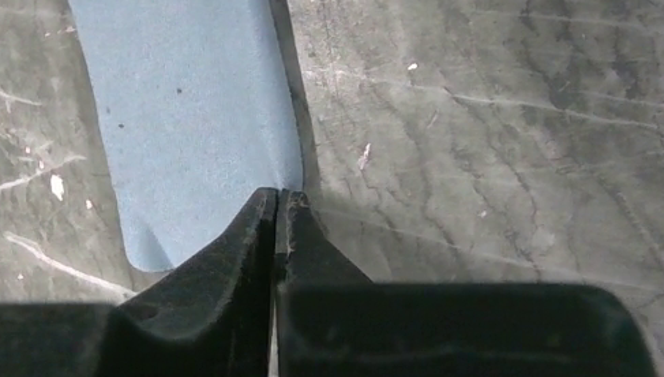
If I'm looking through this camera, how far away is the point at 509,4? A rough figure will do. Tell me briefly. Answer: Seen from the camera, the point at 509,4 lies at a depth of 0.13 m.
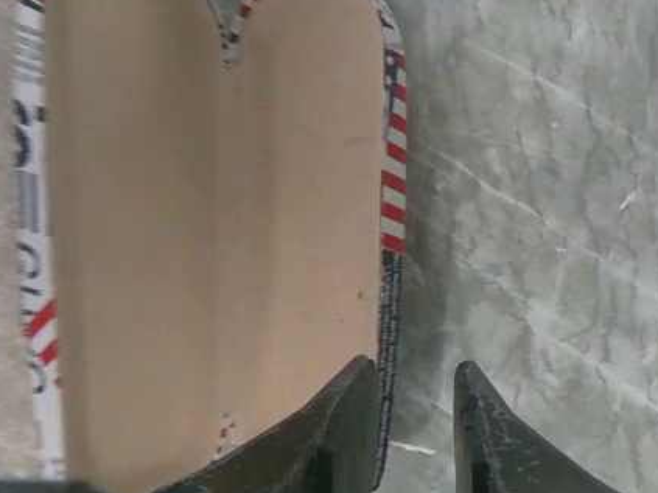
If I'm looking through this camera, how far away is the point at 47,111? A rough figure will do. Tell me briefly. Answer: Seen from the camera, the point at 47,111 lies at a depth of 0.17 m.
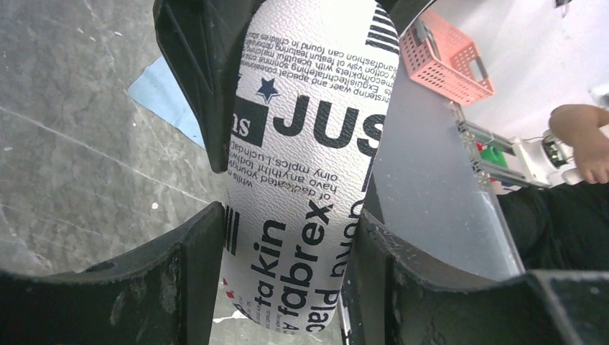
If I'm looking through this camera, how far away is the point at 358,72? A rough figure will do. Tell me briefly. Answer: Seen from the camera, the point at 358,72 lies at a depth of 0.11 m.
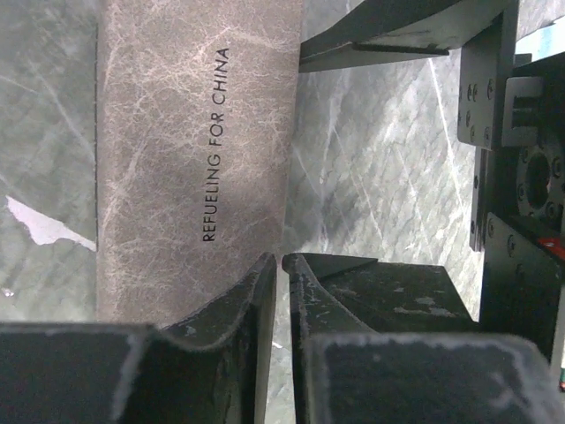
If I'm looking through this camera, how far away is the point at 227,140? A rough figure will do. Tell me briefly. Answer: Seen from the camera, the point at 227,140 lies at a depth of 0.13 m.
